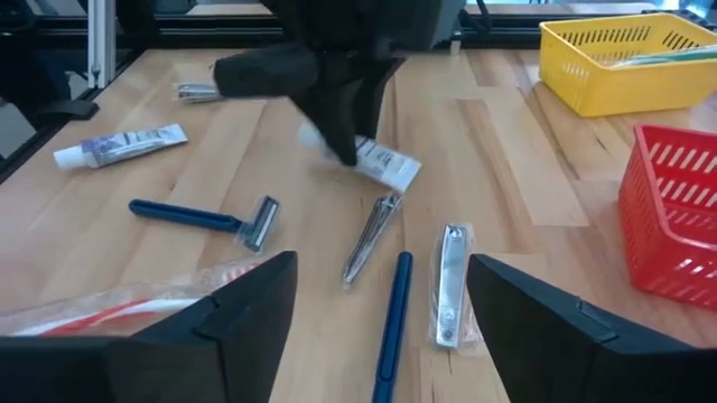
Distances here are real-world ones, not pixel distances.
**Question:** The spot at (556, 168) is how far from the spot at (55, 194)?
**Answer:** They're about 40.9 cm apart.

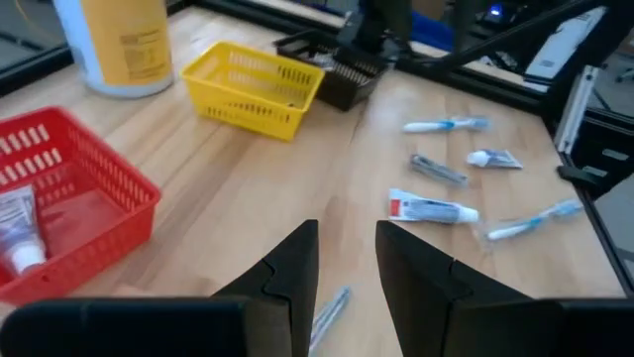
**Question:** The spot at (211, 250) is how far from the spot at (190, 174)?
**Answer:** They're about 9.6 cm apart.

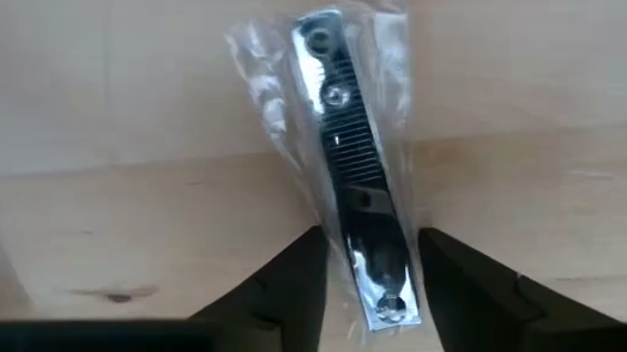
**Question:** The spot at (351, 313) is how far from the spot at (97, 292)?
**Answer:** They're about 8.2 cm apart.

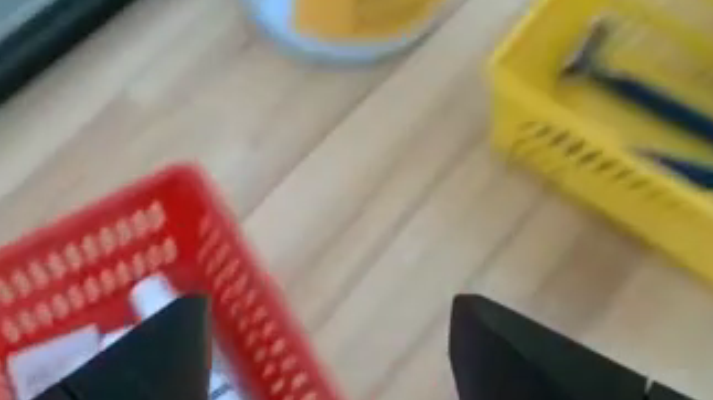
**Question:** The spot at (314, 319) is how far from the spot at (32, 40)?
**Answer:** They're about 19.1 cm apart.

